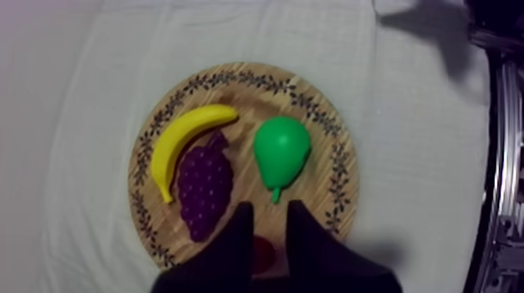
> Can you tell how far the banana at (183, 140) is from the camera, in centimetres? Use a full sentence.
The z-distance from the camera to the banana at (183, 140) is 39.6 cm.
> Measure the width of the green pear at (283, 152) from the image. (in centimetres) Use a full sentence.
The green pear at (283, 152) measures 6.5 cm across.
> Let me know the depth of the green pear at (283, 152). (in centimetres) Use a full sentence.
From the lens, the green pear at (283, 152) is about 32.9 cm away.
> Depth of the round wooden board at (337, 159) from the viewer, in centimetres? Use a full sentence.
The range from the camera to the round wooden board at (337, 159) is 35.7 cm.
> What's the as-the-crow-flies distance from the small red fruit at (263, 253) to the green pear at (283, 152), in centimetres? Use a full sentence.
The straight-line distance between the small red fruit at (263, 253) and the green pear at (283, 152) is 12.0 cm.
